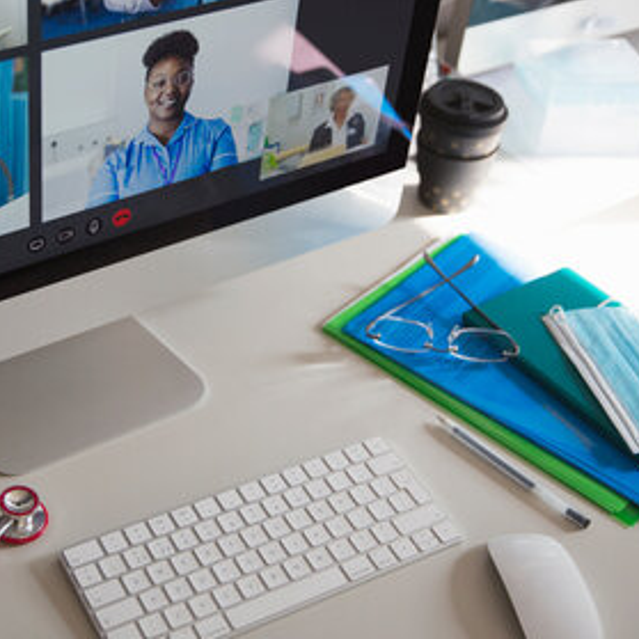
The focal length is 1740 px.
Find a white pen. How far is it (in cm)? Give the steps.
Position in the image: (516, 475)
Edges: (438, 417), (589, 525)
Apparent span = sqrt((589 - 438)**2 + (525 - 417)**2) = 186 px
Actual span ~ 13.9 cm
Depth = focal length * actual span / apparent span = 1740 * 13.9 / 186 = 130.0 cm
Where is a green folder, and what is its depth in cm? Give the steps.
Position in the image: (475, 415)
Edges: (344, 308), (630, 525)
Apparent span = sqrt((630 - 344)**2 + (525 - 308)**2) = 359 px
Actual span ~ 27.2 cm
Depth = focal length * actual span / apparent span = 1740 * 27.2 / 359 = 131.8 cm
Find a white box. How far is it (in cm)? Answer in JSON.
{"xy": [580, 99], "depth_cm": 168.5}
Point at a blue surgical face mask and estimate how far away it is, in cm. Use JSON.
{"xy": [637, 379], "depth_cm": 138.8}
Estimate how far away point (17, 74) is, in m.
1.167
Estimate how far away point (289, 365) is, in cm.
141.1
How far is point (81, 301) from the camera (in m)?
1.294
